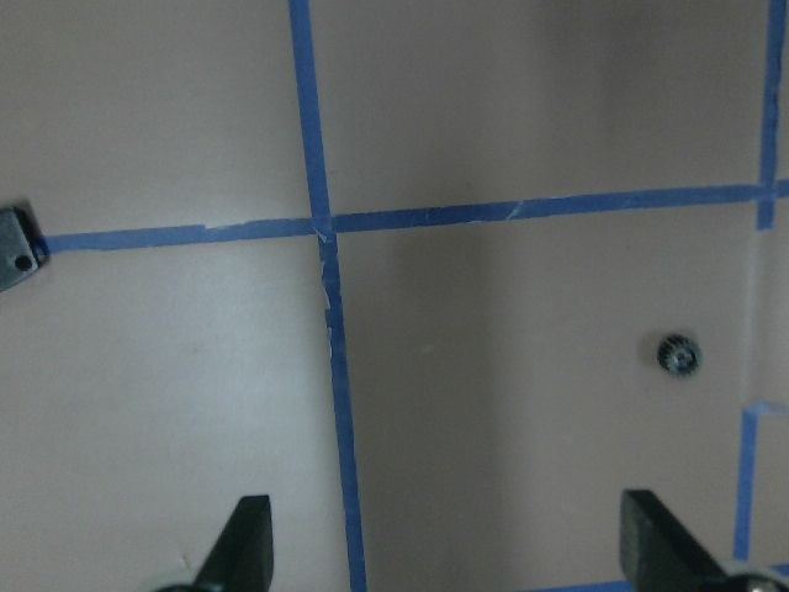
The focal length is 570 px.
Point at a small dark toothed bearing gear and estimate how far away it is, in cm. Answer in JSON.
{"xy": [678, 352], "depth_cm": 32.8}
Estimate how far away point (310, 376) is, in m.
0.327
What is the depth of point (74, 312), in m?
0.314
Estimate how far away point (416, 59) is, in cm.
29.2
